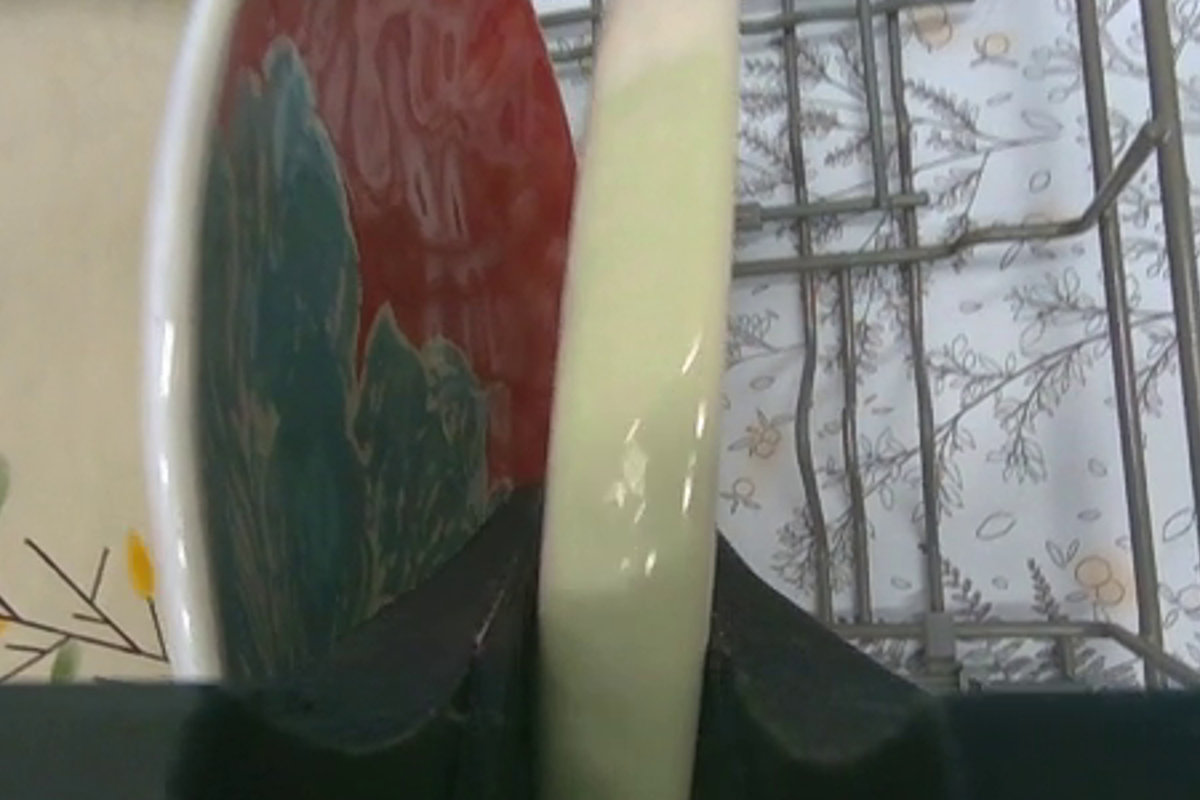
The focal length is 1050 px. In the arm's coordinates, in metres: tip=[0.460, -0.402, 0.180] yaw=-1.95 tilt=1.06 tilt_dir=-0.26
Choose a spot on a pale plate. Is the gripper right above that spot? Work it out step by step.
Pale plate: pixel (630, 481)
Spot straight below the gripper: (723, 539)
Error right in the image ~ 0.017 m (measured in the arm's xy plane; from this camera angle, the point appears left of the landing spot)
Error up in the image ~ -0.001 m
Image right, in the arm's axes = (cos(yaw), sin(yaw)) = (cos(-1.95), sin(-1.95)) = (-0.370, -0.929)
Image up, in the arm's axes = (-sin(yaw), cos(yaw)) = (0.929, -0.370)
Move = error right * image right + error up * image up = 0.017 * (-0.370, -0.929) + (-0.001) * (0.929, -0.370) = (-0.007, -0.015) m
Target = tip + move = (0.460, -0.402) + (-0.007, -0.015) = (0.453, -0.417) m
Distance to move = sqrt((-0.007)**2 + (-0.015)**2) = 0.017 m
Lined up (within 0.02 m)? 0.017 < 0.02, so yes
